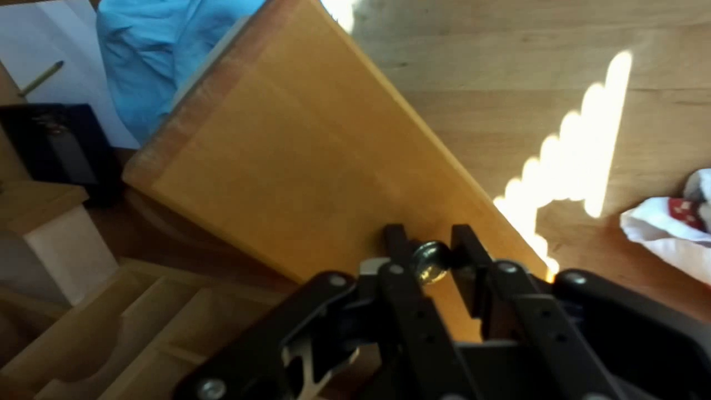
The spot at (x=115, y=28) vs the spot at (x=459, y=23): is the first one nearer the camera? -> Nope.
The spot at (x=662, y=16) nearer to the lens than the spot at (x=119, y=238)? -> Yep.
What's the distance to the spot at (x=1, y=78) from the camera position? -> 25.9 inches.
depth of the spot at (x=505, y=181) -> 16.5 inches.
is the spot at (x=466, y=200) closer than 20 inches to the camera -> Yep.
